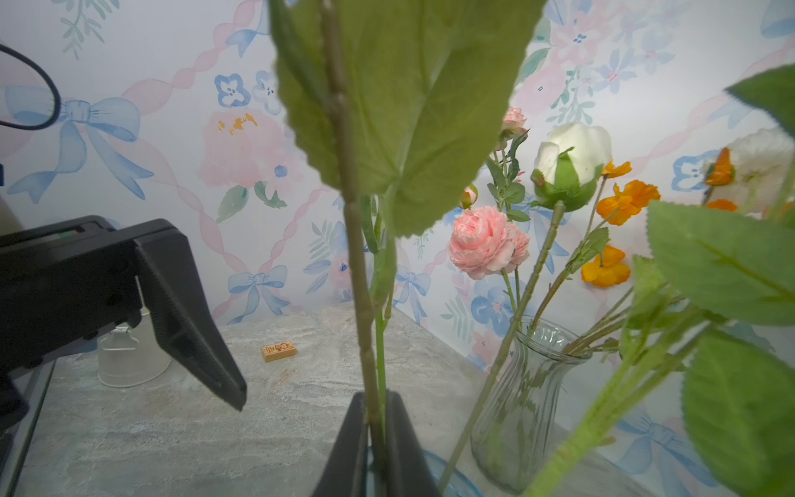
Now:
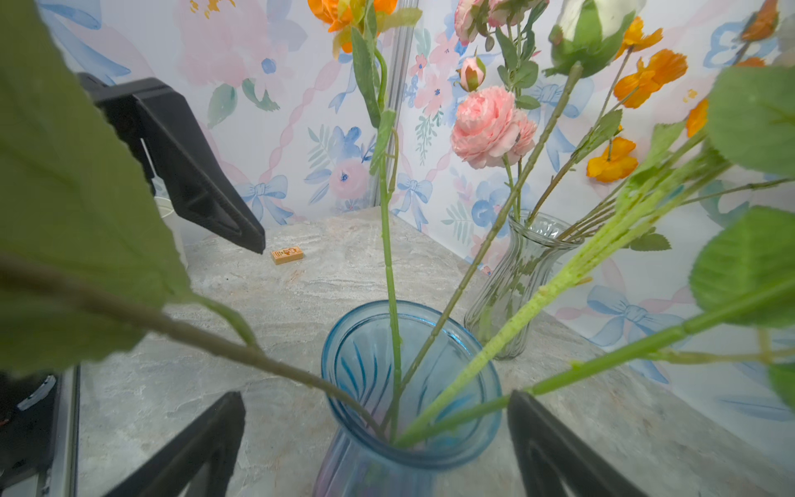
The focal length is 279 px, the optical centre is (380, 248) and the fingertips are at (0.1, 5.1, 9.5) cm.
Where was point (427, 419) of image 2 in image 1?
out of view
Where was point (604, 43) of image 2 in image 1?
[582, 188]
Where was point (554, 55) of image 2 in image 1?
[537, 192]
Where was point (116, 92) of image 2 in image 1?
[118, 238]
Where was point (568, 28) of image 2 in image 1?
[548, 174]
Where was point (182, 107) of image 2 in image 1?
[181, 248]
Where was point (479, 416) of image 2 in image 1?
out of view
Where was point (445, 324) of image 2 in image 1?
[451, 478]
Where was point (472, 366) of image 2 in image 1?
out of view
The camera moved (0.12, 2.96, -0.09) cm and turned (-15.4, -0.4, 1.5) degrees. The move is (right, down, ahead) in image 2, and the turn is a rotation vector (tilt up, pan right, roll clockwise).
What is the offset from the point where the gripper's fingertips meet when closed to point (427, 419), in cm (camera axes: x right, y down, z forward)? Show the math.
Same point in image 1: out of view, so can't triangulate
Depth: about 18.2 cm
Right of the camera: about 3.1 cm
Down from the camera: about 10.4 cm
Offset = (right, down, depth) - fingertips = (3.1, 10.4, 18.2) - (0.1, 5.1, 9.5) = (3.0, 5.3, 8.7) cm
Would the fingertips close on that exact spot? no
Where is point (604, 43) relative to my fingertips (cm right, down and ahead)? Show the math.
Same point in image 1: (582, 188)
Lens distortion: small, but non-square pixels can throw off triangulation
Depth: about 18.2 cm
Right of the camera: about 14.8 cm
Down from the camera: about -12.5 cm
Offset = (right, down, depth) - fingertips = (14.8, -12.5, 18.2) - (0.1, 5.1, 9.5) = (14.7, -17.6, 8.7) cm
Would the fingertips close on that exact spot? no
